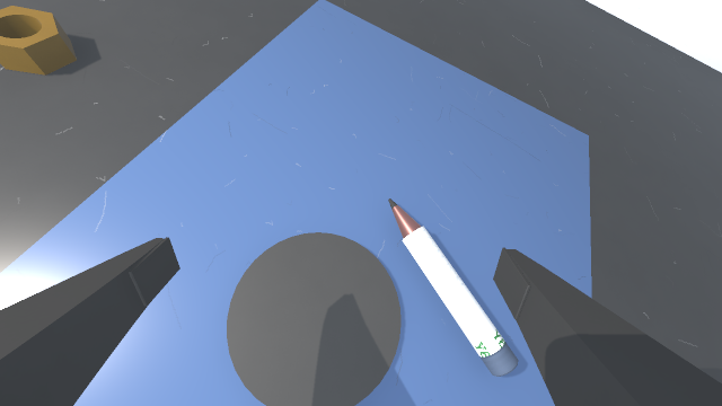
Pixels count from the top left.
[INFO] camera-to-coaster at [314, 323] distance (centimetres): 16.2
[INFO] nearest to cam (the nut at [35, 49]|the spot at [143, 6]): nut at [35, 49]
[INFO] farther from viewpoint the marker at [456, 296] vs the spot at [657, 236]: spot at [657, 236]
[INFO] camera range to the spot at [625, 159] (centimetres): 31.4
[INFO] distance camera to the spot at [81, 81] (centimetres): 20.2
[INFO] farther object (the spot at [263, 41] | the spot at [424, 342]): spot at [263, 41]
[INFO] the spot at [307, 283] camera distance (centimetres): 17.1
